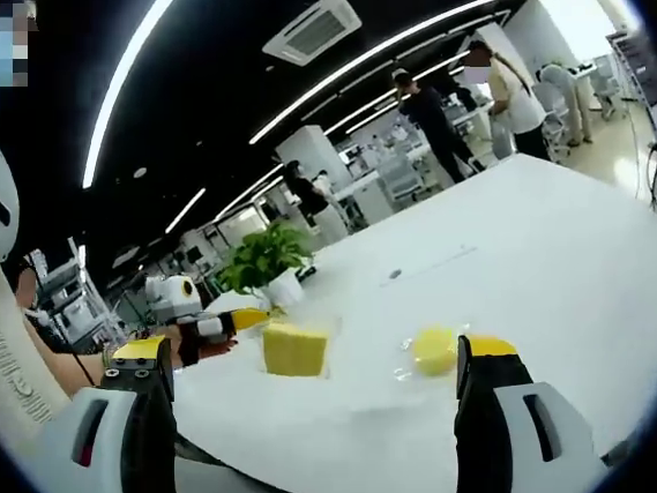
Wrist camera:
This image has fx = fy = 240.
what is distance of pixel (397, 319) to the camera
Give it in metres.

0.515 m

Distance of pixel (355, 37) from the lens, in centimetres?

264.7 cm

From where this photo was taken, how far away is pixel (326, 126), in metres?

5.861 m

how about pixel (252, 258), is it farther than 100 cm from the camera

No

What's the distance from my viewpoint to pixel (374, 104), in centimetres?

557.4 cm

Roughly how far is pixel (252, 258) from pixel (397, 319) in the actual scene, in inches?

22.0 in

